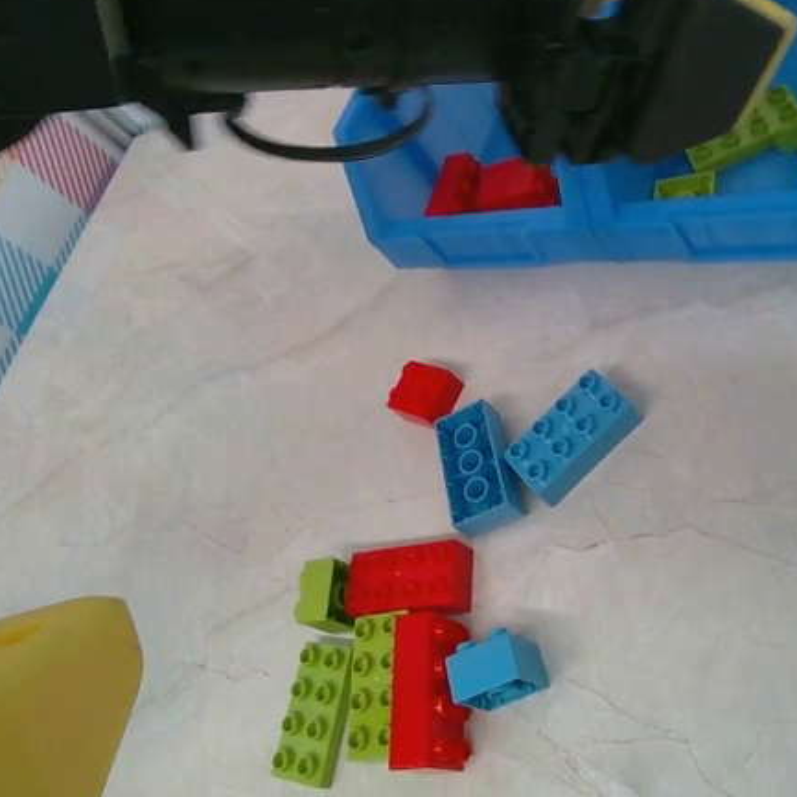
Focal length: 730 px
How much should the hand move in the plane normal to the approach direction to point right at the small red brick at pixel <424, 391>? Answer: 3.6 cm to the left / 12.6 cm down.
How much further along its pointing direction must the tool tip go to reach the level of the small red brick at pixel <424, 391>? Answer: 29.3 cm.
